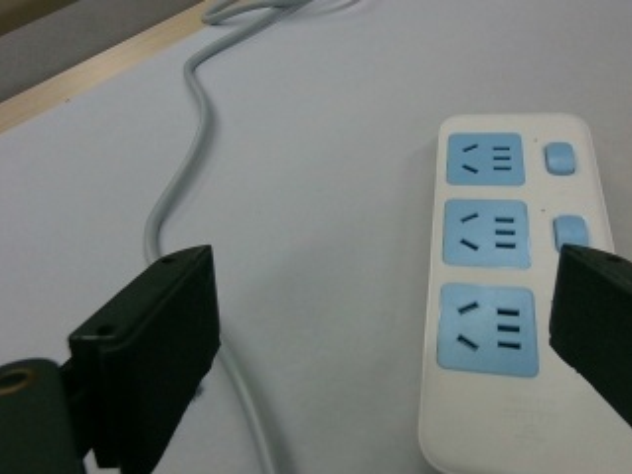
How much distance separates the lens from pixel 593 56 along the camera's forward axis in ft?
0.869

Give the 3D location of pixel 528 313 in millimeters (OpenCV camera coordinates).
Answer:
(79, 29, 154)

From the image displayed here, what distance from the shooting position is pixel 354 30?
1.111 ft

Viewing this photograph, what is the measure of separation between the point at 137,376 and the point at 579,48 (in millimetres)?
324

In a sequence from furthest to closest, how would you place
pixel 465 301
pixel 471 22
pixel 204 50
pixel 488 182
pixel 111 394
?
pixel 204 50 → pixel 471 22 → pixel 488 182 → pixel 465 301 → pixel 111 394

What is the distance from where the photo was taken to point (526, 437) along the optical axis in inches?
5.22

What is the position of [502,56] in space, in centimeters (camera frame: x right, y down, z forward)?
(12.8, -12.4, 28.4)

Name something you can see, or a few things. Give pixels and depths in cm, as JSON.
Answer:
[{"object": "strip", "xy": [514, 287], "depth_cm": 16.0}]

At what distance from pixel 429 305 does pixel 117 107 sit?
293 mm

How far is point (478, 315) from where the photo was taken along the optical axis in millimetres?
158

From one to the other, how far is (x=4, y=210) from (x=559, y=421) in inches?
13.33

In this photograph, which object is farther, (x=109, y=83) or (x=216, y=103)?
(x=109, y=83)

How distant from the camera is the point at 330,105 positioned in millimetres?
290

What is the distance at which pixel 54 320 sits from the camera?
0.237 metres

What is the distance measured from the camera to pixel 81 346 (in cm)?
6.7

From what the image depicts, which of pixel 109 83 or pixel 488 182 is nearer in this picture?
pixel 488 182

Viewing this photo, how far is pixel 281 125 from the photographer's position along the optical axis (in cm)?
28.9

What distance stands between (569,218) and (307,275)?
0.405 ft
